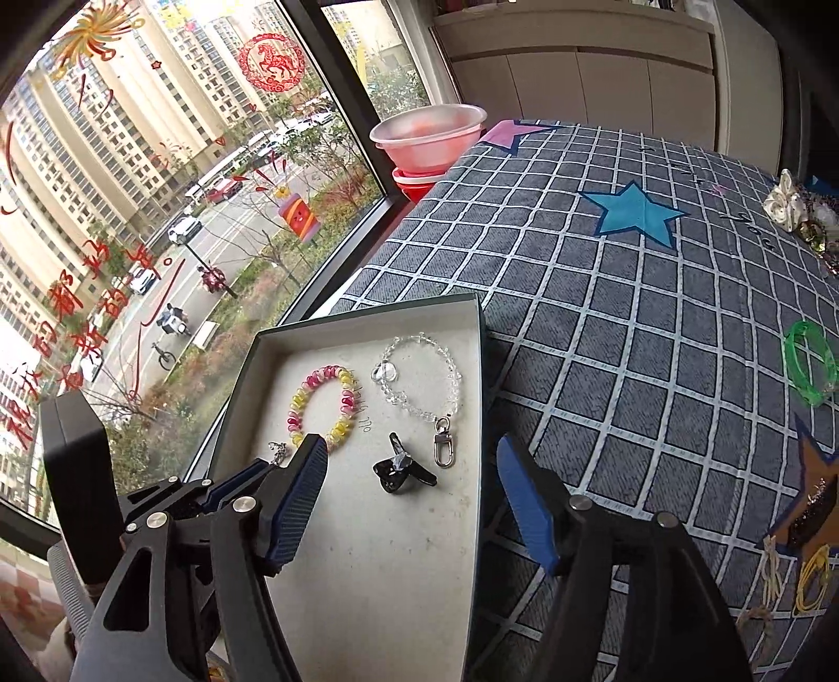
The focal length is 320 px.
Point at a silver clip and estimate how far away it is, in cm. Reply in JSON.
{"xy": [444, 446], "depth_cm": 19.6}
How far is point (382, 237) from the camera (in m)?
1.155
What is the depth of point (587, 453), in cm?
16.4
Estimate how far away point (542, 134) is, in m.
0.405
